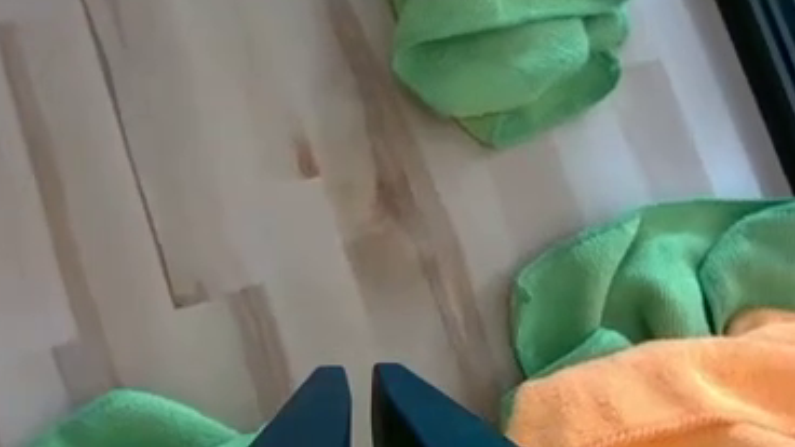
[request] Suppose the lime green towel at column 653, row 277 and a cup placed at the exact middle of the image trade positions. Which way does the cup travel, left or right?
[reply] right
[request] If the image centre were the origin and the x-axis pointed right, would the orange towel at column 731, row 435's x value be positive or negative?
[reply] positive
